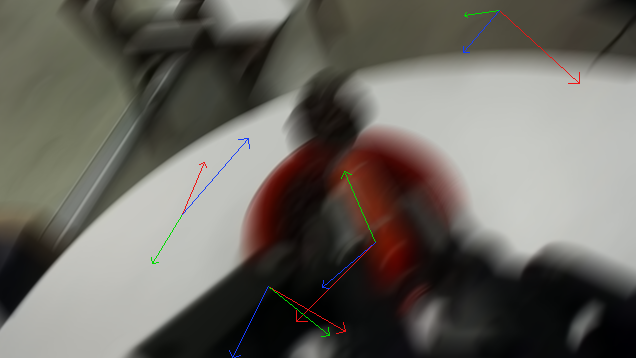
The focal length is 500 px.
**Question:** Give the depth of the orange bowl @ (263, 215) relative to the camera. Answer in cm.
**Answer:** 42

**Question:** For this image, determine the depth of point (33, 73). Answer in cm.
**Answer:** 194

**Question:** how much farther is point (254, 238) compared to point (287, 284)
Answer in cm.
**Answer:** 30

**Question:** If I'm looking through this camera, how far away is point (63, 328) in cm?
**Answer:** 45

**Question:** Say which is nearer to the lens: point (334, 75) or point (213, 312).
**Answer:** point (213, 312)

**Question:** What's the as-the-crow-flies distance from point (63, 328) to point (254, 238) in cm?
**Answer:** 21

